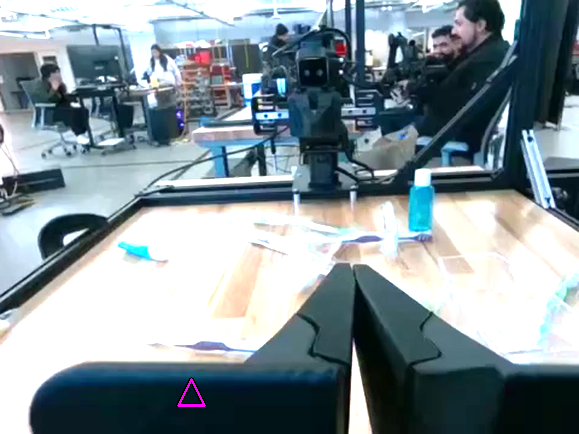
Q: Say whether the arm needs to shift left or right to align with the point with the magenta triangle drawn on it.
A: Left.
